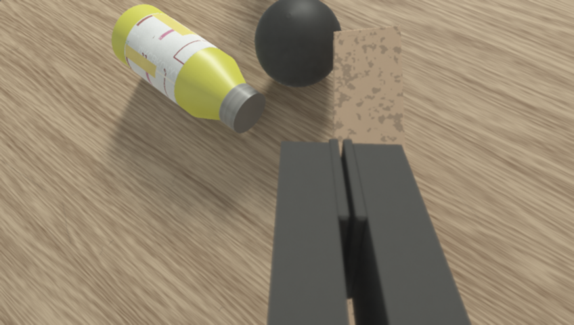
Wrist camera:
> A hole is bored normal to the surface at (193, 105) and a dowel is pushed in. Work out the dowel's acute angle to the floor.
Roughly 28 deg.
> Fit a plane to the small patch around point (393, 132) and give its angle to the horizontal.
Roughly 0 deg.
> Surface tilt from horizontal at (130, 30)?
Roughly 9 deg.
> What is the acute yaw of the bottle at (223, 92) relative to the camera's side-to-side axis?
Roughly 39 deg.
